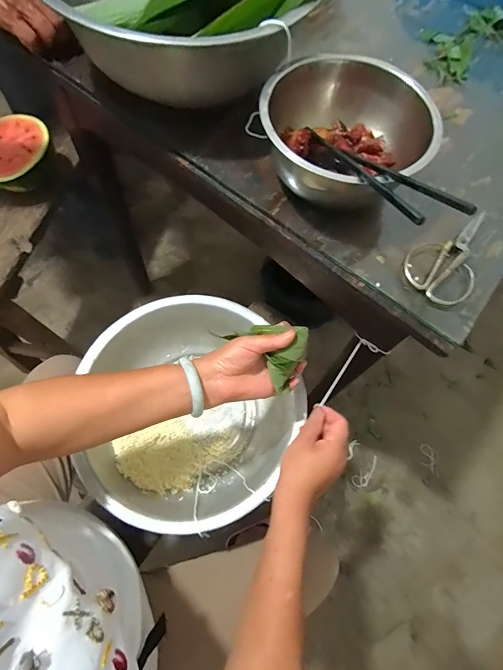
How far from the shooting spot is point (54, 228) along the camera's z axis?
1227 millimetres

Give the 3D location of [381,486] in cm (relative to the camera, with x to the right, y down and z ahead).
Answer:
(40.3, 46.9, 104.5)

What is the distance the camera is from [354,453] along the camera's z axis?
3.499ft

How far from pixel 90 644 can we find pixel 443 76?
78.1 centimetres

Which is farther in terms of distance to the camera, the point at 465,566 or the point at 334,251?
the point at 465,566

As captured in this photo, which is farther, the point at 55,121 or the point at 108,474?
the point at 55,121

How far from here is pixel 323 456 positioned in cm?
41.2

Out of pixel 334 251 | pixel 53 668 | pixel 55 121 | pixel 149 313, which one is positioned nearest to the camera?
pixel 53 668

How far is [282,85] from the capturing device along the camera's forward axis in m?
0.398

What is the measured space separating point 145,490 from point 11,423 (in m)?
0.260

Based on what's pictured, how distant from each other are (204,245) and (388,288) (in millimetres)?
1008

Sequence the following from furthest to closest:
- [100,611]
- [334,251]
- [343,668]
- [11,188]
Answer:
1. [343,668]
2. [11,188]
3. [334,251]
4. [100,611]

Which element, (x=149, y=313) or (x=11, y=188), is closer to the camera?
(x=149, y=313)

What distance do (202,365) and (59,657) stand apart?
261 millimetres

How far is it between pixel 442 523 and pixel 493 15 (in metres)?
1.203

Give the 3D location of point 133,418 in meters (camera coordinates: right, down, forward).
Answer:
(-0.131, 0.094, 0.376)

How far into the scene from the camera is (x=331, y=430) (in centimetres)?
43.2

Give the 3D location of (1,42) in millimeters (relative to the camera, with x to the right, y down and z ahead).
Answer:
(-537, -628, 724)

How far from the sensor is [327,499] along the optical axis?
1.002 meters

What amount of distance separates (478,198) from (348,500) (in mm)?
899

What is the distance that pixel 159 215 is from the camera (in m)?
1.314

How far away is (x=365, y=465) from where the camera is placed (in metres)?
1.057

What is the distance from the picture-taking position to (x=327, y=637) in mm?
938
